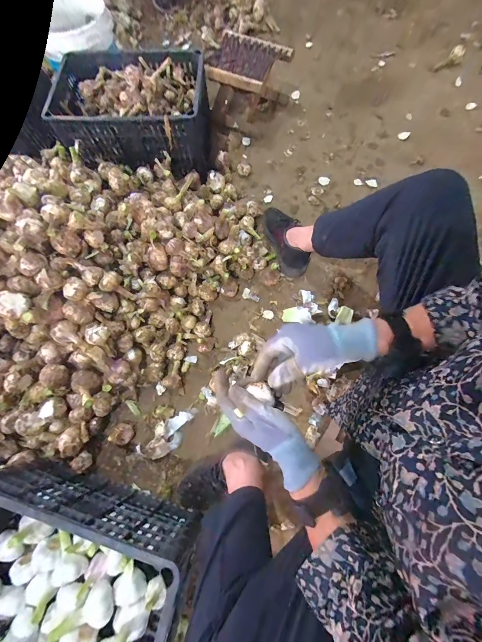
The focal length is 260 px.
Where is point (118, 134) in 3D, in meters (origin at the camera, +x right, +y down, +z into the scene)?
(-0.370, -0.565, 0.797)

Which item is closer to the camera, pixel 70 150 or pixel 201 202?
pixel 201 202

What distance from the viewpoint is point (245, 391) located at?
1.123 ft

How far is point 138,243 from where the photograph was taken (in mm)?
732

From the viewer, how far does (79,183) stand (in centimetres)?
74.8

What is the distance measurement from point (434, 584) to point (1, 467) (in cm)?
76.7

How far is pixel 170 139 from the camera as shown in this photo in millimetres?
801

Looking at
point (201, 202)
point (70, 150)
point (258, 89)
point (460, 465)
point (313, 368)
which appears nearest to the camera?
point (460, 465)

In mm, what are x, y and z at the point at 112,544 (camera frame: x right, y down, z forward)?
(-200, 349, 412)

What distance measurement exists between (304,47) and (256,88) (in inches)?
32.92

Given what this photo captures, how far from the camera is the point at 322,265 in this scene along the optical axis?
81.8 centimetres

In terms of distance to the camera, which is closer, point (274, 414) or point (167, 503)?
point (274, 414)

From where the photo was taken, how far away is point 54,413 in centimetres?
62.5

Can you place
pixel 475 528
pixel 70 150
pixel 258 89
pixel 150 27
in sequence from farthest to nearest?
pixel 150 27, pixel 258 89, pixel 70 150, pixel 475 528

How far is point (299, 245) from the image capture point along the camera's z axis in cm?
73.7

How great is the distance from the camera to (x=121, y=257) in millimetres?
723

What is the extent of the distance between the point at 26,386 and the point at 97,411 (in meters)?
0.181

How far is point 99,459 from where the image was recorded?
66.9 cm

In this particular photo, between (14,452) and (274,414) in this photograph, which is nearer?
(274,414)

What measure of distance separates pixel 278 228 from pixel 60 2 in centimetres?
111.4

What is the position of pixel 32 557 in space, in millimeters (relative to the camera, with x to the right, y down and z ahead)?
(-435, 493, 550)

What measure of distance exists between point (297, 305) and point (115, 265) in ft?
1.748

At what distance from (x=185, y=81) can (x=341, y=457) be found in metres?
1.142
